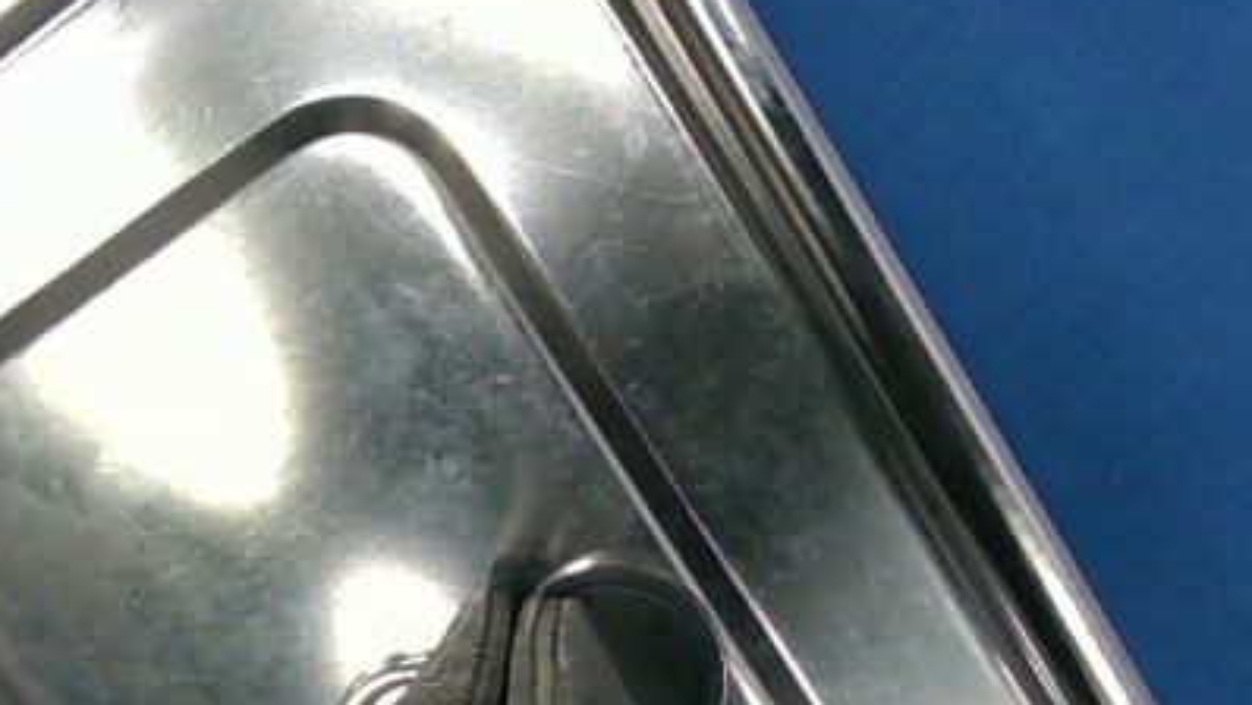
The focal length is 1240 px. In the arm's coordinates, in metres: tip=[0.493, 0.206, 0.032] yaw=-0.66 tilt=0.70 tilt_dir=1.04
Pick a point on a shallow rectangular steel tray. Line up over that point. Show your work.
Shallow rectangular steel tray: pixel (206, 184)
Where the gripper would land: (526, 607)
Error right in the picture: about -0.037 m
Error up in the picture: about 0.051 m
Picture right, in the arm's axes = (cos(yaw), sin(yaw)) = (cos(-0.66), sin(-0.66)) = (0.790, -0.613)
Picture up, in the arm's axes = (-sin(yaw), cos(yaw)) = (0.613, 0.790)
Move = error right * picture right + error up * picture up = -0.037 * (0.790, -0.613) + 0.051 * (0.613, 0.790) = (0.002, 0.063) m
Target = tip + move = (0.493, 0.206) + (0.002, 0.063) = (0.495, 0.269) m
Distance to move = sqrt(0.002^2 + 0.063^2) = 0.063 m
Lined up to begin with (within 0.02 m)? 0.063 >= 0.02, so no
